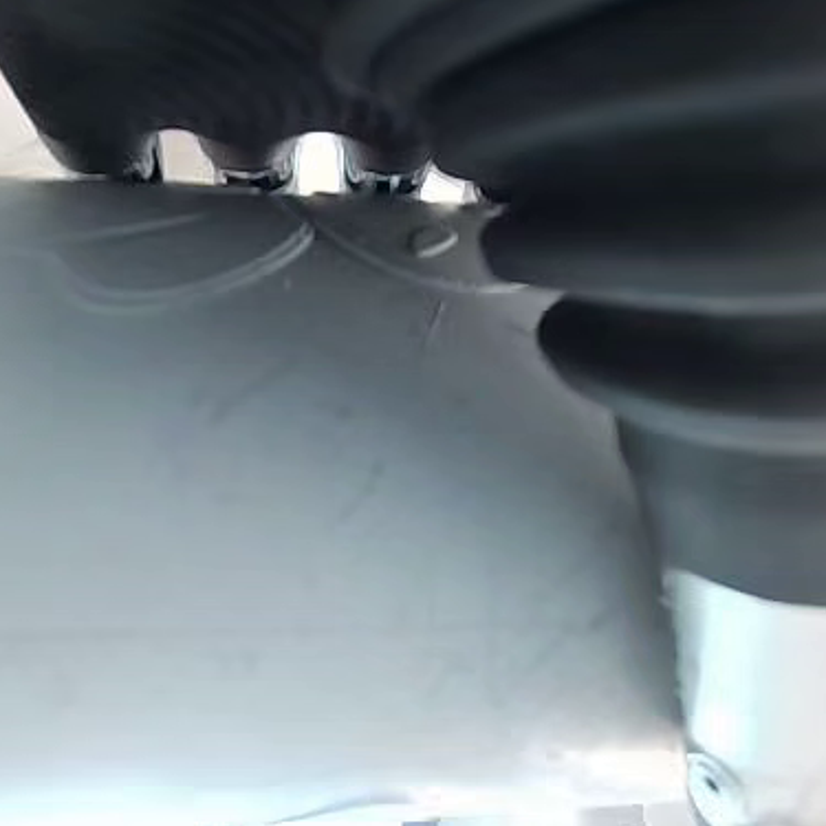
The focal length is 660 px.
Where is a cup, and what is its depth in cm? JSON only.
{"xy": [201, 534], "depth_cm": 7.2}
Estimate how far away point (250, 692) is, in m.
0.073
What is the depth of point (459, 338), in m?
0.079
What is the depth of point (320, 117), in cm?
8.0
